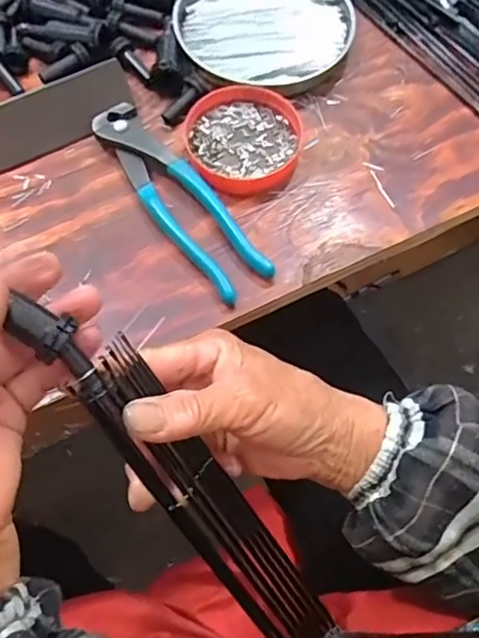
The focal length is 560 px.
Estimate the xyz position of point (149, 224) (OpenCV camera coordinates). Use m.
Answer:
(-0.060, -0.062, 0.383)

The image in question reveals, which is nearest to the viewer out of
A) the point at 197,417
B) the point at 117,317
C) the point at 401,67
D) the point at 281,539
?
the point at 197,417

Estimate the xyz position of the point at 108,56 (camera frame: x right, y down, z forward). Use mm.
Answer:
(-94, -189, 425)

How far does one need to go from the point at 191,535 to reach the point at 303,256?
190 millimetres

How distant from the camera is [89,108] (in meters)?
0.415

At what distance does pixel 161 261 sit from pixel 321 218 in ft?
0.368

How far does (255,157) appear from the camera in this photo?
0.399 metres

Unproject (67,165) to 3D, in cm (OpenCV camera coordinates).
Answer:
(-11.9, -10.6, 40.5)

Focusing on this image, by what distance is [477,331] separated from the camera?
1.219 m

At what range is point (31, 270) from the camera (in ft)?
0.837

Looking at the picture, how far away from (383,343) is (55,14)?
937 millimetres

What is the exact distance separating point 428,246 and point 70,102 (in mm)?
954

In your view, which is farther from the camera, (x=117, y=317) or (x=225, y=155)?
(x=225, y=155)

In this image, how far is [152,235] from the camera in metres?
0.379

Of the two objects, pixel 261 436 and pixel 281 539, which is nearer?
pixel 261 436

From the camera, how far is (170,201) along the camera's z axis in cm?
38.7

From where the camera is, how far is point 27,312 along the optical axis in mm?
247

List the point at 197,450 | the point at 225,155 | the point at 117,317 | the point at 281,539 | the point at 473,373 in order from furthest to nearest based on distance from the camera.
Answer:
1. the point at 473,373
2. the point at 281,539
3. the point at 225,155
4. the point at 117,317
5. the point at 197,450

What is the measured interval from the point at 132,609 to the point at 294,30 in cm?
51.2

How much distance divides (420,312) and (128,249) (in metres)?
0.947

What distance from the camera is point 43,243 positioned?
376 mm

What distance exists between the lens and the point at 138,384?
0.268m
